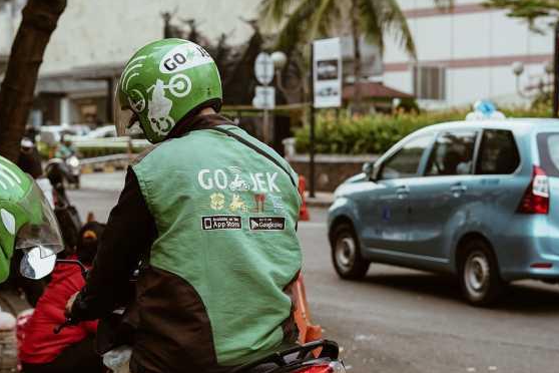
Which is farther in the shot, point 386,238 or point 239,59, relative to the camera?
point 239,59

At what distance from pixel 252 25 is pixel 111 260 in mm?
38964

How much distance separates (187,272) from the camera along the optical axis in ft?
9.62

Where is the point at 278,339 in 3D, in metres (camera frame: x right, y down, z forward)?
(0.00, 0.42, 3.05)

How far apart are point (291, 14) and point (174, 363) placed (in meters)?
33.4

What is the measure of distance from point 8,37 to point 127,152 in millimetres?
25492

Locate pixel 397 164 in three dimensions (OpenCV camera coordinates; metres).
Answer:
(1.22, -0.22, 11.48)

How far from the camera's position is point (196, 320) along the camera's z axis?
2914 millimetres

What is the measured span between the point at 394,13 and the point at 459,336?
2614 centimetres

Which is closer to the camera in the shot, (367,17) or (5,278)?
(5,278)

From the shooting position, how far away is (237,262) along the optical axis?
9.72 ft

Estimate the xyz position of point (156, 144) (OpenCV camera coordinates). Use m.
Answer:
(-0.34, -0.12, 3.10)

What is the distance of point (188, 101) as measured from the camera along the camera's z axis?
10.4ft

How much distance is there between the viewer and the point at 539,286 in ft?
37.7

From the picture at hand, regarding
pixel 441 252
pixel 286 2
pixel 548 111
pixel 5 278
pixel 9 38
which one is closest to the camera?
pixel 5 278

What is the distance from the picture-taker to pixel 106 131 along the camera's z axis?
49.0m

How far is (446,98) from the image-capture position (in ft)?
150

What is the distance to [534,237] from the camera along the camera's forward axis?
369 inches

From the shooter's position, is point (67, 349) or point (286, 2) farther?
point (286, 2)

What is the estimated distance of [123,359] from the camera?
3.16 m

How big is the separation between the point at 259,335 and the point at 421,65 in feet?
143

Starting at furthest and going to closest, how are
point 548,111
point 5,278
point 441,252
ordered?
point 548,111
point 441,252
point 5,278

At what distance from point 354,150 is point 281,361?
2521cm
